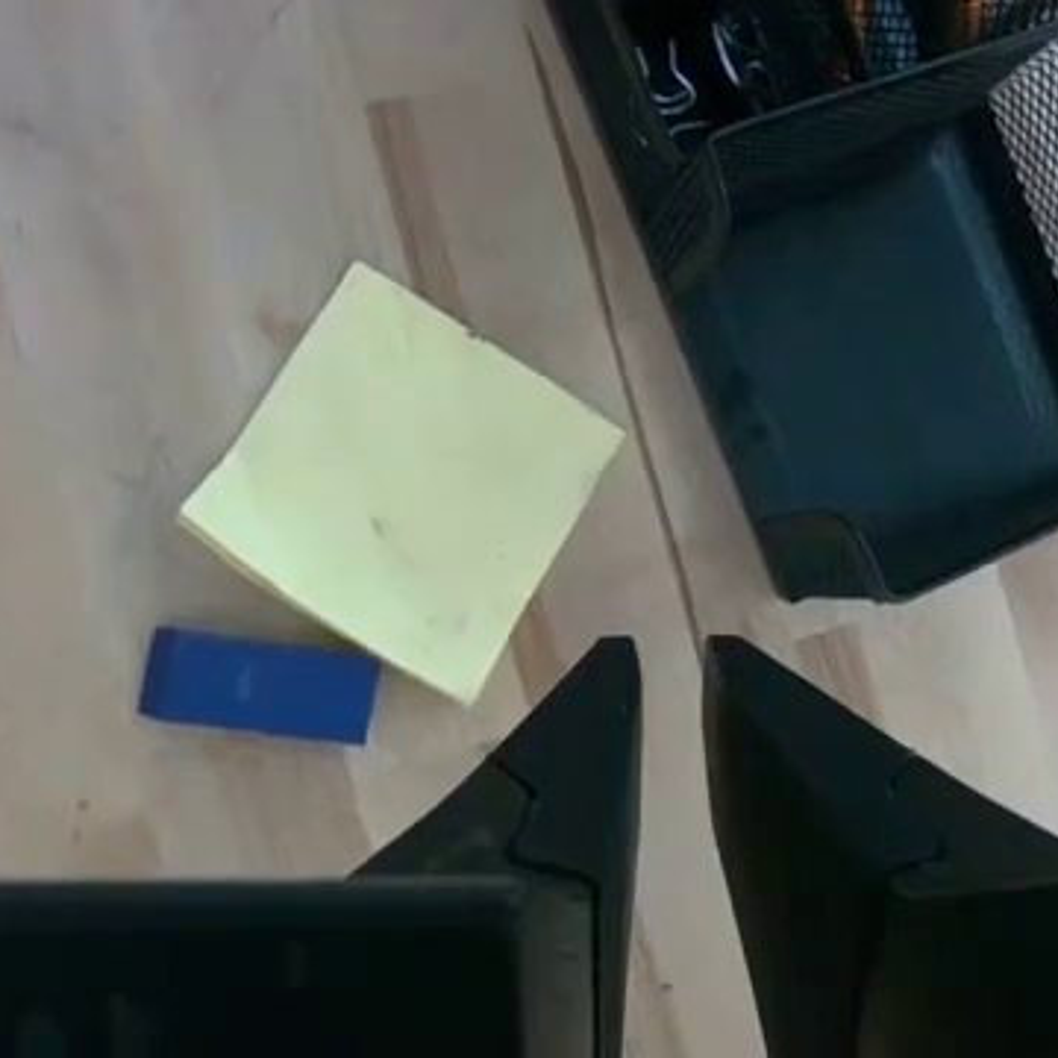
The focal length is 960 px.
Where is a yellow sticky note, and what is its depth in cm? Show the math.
Pixel: (389, 501)
Endpoints: (268, 395), (546, 571)
Size in pixels = √((546 - 268)² + (571 - 395)²) = 329 px
Actual size ≈ 7.6 cm
Depth = focal length × actual size / size in pixels = 960 × 7.6 / 329 = 22.2 cm
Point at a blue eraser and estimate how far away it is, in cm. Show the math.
Pixel: (239, 686)
Endpoints: (147, 671), (371, 703)
Size in pixels = √((371 - 147)² + (703 - 671)²) = 226 px
Actual size ≈ 4.8 cm
Depth = focal length × actual size / size in pixels = 960 × 4.8 / 226 = 20.4 cm
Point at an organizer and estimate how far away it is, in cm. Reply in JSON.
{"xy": [918, 248], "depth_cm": 25.4}
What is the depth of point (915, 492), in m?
0.251
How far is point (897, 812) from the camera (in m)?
0.066
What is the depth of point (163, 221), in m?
0.218
